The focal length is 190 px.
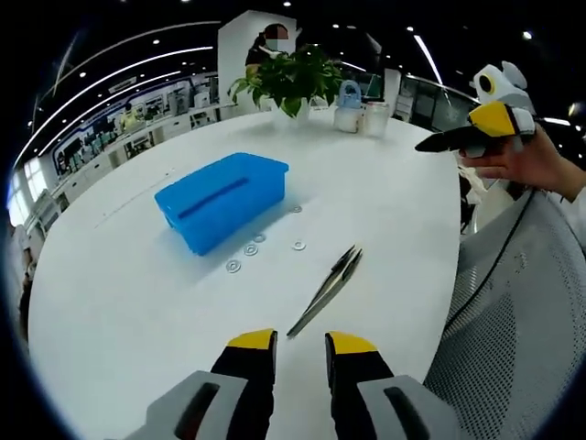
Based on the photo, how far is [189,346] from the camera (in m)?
0.130

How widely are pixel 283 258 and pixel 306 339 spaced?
0.091 m

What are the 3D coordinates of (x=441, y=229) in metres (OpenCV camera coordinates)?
(0.220, -0.012, 0.251)

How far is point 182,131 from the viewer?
1859mm

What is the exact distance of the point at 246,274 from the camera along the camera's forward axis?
0.628 feet

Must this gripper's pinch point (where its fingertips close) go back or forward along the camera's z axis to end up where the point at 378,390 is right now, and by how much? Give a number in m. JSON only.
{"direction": "back", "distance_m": 0.062}

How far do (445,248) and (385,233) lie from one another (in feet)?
0.319

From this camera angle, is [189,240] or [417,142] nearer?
[189,240]

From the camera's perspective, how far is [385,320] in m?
0.156

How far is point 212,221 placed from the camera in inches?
7.60

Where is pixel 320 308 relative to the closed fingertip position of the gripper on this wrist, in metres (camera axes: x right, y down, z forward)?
(0.012, 0.006, 0.051)

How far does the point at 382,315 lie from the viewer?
0.160 meters

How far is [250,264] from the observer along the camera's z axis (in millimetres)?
201

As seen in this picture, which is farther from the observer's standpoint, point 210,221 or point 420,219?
point 420,219

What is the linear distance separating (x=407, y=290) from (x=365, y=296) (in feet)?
0.165

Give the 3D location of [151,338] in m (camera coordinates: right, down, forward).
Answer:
(-0.150, 0.100, 0.126)

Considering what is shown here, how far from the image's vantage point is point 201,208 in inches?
10.52

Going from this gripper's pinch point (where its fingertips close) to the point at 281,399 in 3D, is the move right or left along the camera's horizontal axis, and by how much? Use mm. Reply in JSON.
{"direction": "left", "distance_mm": 20}

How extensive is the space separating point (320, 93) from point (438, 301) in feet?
2.112

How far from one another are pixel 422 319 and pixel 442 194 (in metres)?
0.312

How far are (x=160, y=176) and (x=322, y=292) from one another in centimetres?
48.4

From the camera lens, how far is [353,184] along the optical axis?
0.331m

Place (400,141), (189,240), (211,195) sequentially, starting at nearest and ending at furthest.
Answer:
(189,240) → (211,195) → (400,141)

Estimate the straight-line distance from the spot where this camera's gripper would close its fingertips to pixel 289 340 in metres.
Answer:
0.042

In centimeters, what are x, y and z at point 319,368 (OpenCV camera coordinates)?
(1.2, 10.4, 12.7)

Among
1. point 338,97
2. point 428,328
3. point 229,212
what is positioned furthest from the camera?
point 338,97
